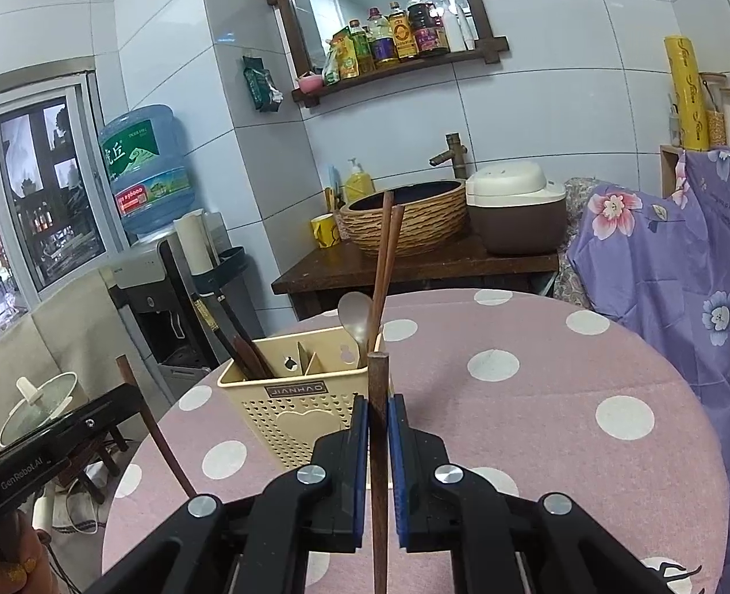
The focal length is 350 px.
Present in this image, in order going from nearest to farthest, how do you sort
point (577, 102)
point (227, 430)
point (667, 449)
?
point (667, 449) → point (227, 430) → point (577, 102)

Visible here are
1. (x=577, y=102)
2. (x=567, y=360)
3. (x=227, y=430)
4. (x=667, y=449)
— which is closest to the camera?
(x=667, y=449)

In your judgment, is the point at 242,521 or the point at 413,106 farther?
the point at 413,106

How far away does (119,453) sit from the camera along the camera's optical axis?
600 millimetres

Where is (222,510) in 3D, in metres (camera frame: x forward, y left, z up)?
(0.066, 0.034, -0.049)

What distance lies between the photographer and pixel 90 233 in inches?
38.00

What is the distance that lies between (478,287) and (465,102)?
65.6 cm

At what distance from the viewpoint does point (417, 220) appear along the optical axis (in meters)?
0.853

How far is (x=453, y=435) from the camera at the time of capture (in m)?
0.358

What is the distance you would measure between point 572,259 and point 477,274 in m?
0.229

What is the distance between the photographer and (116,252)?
1.035m

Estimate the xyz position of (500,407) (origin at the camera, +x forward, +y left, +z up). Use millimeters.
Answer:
(374, -157, -127)

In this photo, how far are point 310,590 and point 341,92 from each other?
1367 mm

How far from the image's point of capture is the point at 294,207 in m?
1.188

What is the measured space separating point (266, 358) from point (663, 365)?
0.481 meters

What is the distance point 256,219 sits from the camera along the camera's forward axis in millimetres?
1038

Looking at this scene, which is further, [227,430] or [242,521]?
[227,430]

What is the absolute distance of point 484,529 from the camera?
0.058 metres

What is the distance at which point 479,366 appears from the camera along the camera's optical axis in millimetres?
454

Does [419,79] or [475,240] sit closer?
[475,240]

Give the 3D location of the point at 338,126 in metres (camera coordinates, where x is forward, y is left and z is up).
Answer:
(1.214, 0.101, 0.639)

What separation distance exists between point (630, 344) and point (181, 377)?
1237mm

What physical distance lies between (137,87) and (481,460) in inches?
59.49
